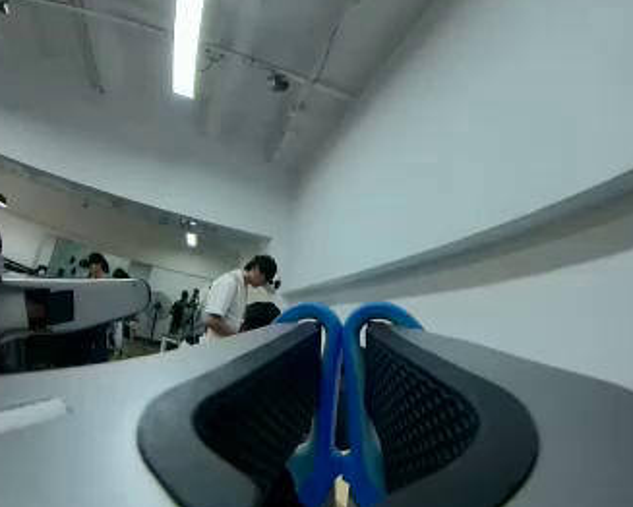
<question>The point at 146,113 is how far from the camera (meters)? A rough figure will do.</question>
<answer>The depth is 3.12m.</answer>
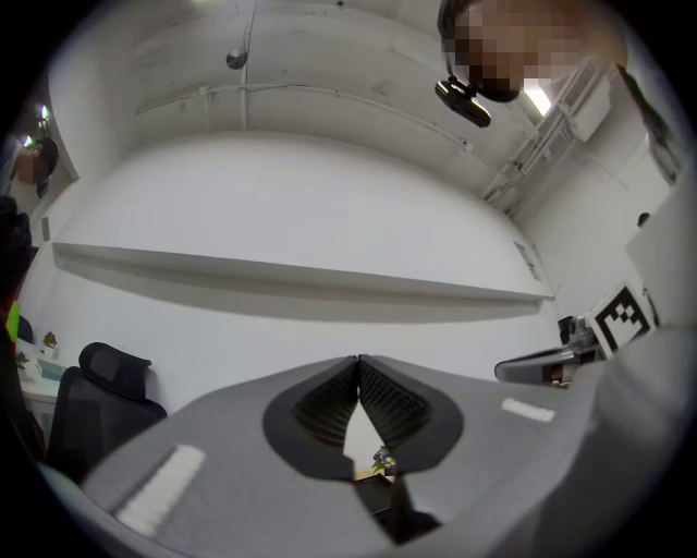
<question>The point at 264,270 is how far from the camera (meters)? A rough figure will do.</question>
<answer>The depth is 0.57m.</answer>
